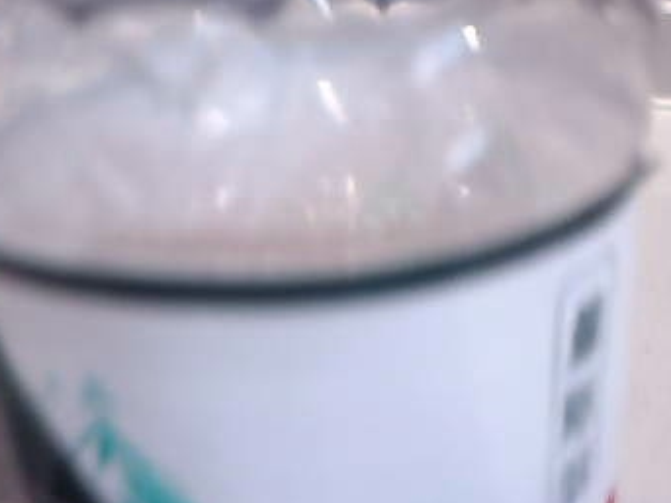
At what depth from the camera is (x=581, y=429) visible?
0.827 feet

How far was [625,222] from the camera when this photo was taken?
14.85 inches

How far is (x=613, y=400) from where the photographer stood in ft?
0.867

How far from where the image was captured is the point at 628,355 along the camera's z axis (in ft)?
0.935
